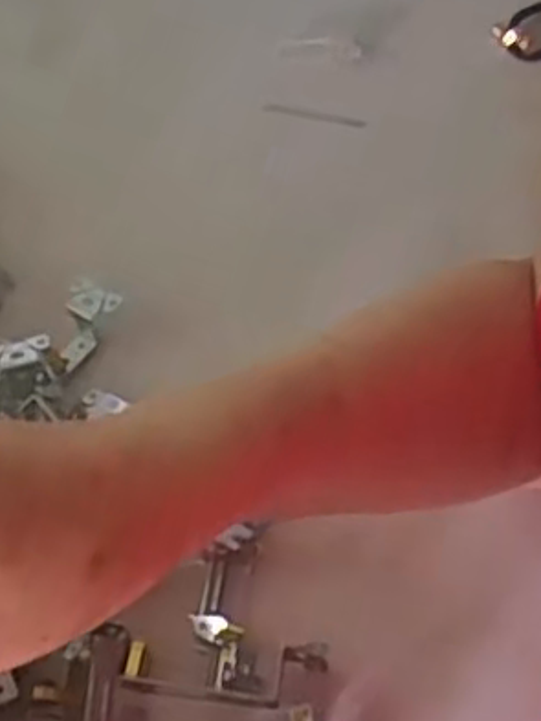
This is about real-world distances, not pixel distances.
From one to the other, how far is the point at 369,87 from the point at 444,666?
33.0 cm

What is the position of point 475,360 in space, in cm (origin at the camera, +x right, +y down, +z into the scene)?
(7.7, 0.0, 39.4)

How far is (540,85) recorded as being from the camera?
0.61m

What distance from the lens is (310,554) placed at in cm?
48.7

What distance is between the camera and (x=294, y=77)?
0.62 meters

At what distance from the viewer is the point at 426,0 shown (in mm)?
643

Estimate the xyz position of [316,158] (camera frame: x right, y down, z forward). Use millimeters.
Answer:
(28, -123, 629)

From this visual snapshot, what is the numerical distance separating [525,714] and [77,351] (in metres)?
0.28

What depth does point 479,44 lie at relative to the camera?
2.068ft

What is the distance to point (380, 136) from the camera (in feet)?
2.02

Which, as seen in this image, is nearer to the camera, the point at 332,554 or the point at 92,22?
the point at 332,554

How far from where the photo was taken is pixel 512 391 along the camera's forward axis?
1.348ft

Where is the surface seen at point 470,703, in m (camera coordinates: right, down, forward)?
(0.085, 0.145, 0.465)

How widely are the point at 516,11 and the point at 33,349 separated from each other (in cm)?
36.1

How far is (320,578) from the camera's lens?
0.49 meters

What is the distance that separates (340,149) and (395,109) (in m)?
0.04

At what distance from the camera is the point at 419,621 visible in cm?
48.1

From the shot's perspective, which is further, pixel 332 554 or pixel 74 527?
pixel 332 554

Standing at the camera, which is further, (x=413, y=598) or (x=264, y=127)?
(x=264, y=127)

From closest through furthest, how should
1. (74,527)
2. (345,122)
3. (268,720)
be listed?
1. (74,527)
2. (268,720)
3. (345,122)

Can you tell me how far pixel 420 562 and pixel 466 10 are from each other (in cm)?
35.3

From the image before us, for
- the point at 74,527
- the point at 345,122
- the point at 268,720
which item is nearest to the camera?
the point at 74,527

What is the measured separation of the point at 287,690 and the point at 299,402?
0.18 meters
